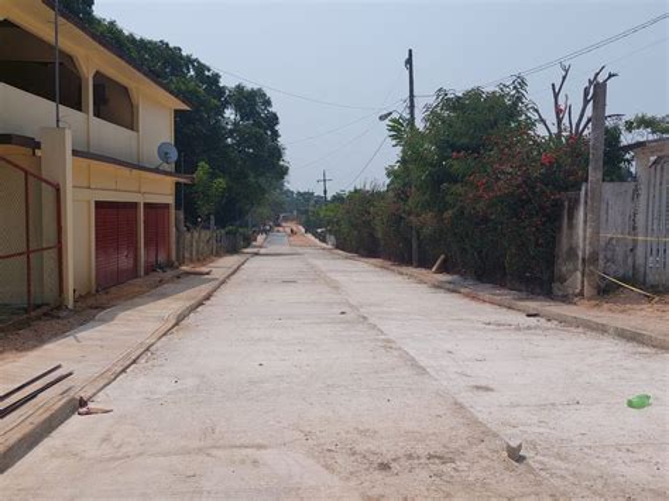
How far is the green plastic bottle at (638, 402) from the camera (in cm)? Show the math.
Endpoints: (626, 403), (651, 400)
True size ≈ 24.8 cm
Apparent size = √((651 − 626)² + (403 − 400)²) = 25 px
Focal length ≈ 730 px
Depth = focal length × true size / apparent size = 730 × 24.8 / 25 = 724.2 cm
